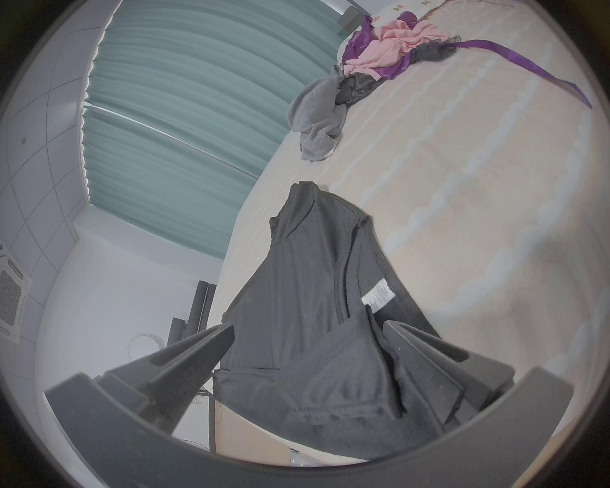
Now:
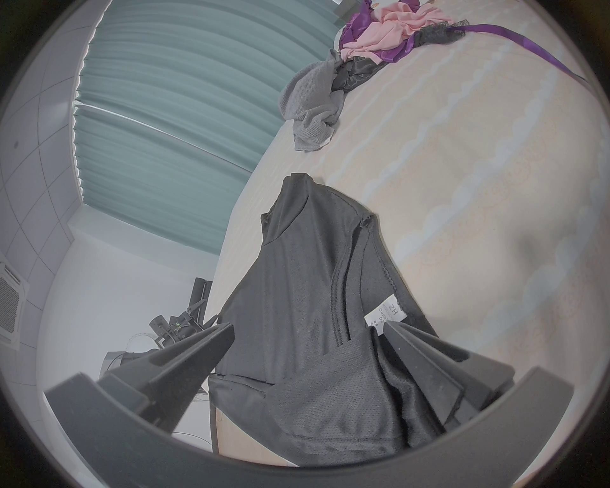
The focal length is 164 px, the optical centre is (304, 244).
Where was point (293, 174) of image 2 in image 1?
[300, 182]
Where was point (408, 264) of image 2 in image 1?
[395, 255]
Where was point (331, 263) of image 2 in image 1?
[334, 257]
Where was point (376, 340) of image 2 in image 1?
[371, 315]
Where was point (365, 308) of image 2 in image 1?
[362, 292]
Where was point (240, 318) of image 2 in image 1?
[247, 314]
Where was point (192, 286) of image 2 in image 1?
[195, 289]
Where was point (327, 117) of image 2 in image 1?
[331, 130]
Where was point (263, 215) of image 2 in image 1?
[271, 219]
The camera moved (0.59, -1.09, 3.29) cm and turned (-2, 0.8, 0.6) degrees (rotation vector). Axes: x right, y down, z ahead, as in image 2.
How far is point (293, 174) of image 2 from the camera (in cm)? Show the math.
Match in image 1: (300, 182)
Lens distortion: small
With the camera's turn undone = (300, 182) rotated by (2, -0.8, -0.6) degrees = (297, 175)
Shift in x = 297 − 293 = 4 px, too small to triangulate
Estimated depth ≈ 25.8 cm
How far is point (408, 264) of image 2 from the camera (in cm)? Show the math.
Match in image 1: (395, 255)
Lens distortion: too large to triangulate
Estimated depth ≈ 10.8 cm
